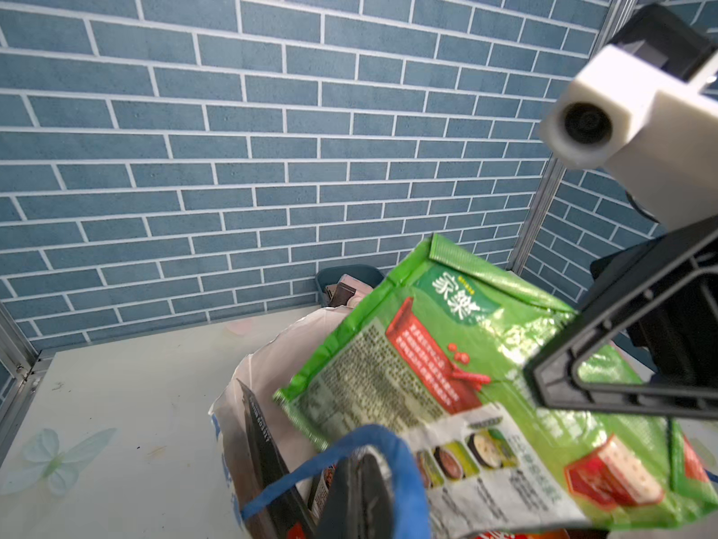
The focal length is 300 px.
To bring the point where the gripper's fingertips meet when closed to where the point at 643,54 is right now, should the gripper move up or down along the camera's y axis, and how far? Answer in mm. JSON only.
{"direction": "up", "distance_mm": 125}

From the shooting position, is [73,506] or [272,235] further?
[272,235]

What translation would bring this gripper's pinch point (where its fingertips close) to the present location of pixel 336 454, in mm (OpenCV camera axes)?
(-7, 5, 12)

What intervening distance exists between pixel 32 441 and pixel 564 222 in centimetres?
114.9

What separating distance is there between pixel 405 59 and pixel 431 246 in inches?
21.84

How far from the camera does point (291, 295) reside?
706 millimetres

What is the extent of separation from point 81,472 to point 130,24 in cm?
54.9

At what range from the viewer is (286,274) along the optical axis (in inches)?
26.54

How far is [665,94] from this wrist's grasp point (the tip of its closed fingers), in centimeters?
15.1

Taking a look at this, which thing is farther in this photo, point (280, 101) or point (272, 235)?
point (272, 235)

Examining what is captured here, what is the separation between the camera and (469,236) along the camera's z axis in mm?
868

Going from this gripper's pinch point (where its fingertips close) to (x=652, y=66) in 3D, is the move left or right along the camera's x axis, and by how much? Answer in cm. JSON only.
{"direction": "right", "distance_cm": 10.0}

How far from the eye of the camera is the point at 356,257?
738mm

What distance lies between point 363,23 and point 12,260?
2.165 feet

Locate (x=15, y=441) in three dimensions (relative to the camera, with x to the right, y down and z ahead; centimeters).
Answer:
(-47.6, 22.2, 39.9)

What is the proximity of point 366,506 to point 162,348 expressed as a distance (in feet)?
2.02

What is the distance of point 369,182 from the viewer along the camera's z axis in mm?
655

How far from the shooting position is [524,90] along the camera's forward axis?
0.70 meters

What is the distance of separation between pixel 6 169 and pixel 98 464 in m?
0.40

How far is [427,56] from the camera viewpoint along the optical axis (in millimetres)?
579

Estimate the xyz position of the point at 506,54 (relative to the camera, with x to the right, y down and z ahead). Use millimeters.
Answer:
(300, -405, 639)

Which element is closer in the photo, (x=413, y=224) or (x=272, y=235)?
(x=272, y=235)

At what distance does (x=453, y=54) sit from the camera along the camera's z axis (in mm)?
595

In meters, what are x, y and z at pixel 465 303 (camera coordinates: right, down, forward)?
(0.041, 0.013, 0.117)

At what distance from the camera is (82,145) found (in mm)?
445

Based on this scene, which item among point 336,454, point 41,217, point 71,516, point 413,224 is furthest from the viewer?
point 413,224

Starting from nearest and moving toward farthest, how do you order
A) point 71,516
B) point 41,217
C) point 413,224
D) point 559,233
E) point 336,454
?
1. point 336,454
2. point 71,516
3. point 41,217
4. point 413,224
5. point 559,233
